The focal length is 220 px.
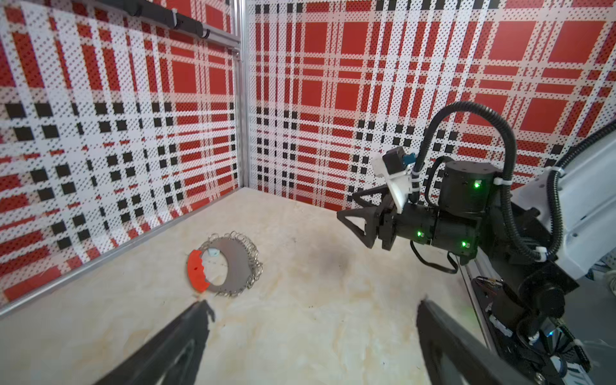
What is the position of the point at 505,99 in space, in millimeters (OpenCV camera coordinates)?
(471, -207, 529)

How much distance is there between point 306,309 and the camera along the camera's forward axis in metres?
0.384

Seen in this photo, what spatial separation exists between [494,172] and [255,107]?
0.707 meters

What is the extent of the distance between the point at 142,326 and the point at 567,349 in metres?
0.682

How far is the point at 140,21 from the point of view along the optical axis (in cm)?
45.1

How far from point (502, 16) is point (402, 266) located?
1.880 feet

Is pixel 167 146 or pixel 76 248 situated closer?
pixel 76 248

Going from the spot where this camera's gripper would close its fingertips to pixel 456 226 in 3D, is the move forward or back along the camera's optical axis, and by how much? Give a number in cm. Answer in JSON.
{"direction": "forward", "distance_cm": 21.7}

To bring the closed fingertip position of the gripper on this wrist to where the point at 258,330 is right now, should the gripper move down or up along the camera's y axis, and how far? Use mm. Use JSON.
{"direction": "down", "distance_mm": 157}

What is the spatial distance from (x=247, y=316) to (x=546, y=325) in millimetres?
495

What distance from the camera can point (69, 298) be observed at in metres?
0.364

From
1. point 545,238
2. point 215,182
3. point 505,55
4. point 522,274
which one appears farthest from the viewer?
point 215,182

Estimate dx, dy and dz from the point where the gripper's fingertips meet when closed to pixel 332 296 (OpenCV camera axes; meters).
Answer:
(0.039, 0.138, 0.319)

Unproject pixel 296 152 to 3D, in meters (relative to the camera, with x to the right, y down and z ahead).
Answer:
(-0.055, -0.124, 0.771)

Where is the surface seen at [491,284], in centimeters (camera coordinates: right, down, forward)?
(37.3, 18.4, 45.1)

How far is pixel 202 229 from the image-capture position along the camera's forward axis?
56.5 centimetres

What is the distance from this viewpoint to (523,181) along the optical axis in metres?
0.569

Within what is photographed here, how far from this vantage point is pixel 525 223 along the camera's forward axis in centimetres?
28.8

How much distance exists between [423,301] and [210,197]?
76.8 centimetres

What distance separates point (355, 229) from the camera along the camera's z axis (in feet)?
1.251

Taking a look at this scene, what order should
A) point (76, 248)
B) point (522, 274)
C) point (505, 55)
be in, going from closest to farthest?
1. point (522, 274)
2. point (76, 248)
3. point (505, 55)

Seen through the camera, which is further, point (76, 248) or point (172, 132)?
point (172, 132)

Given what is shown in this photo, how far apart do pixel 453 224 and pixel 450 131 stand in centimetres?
37.9

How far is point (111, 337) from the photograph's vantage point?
1.038 ft

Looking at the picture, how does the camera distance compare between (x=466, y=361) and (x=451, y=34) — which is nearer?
(x=466, y=361)

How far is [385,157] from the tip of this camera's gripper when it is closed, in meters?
0.275

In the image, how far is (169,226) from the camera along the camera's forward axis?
1.898 feet
